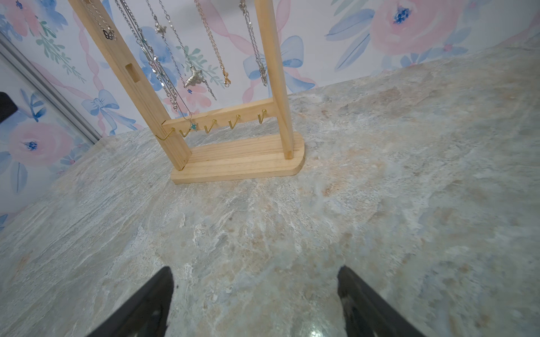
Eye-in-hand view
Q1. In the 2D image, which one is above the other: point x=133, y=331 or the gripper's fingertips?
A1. the gripper's fingertips

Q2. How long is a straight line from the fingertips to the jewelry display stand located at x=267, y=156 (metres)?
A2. 0.233 m

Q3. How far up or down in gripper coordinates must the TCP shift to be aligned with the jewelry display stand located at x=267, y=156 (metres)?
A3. 0.036 m down

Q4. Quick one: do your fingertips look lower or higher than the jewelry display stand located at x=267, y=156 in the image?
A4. lower

